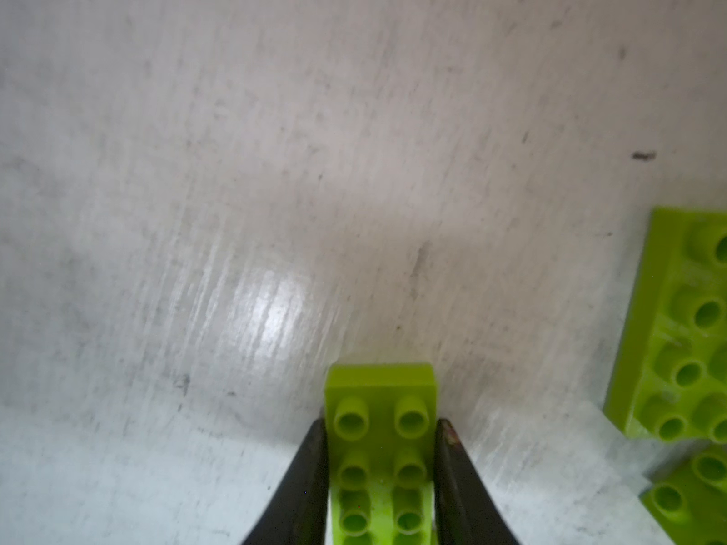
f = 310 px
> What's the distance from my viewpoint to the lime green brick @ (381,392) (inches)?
3.4 in from the camera.
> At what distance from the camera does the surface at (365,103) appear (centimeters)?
Close to 7.7 cm.
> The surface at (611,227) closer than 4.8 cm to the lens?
no
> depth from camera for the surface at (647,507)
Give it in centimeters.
Around 10.3 cm.
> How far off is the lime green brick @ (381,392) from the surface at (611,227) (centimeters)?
Around 8.0 cm, point to point.
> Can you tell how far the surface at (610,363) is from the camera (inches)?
I'd estimate 3.8 in.
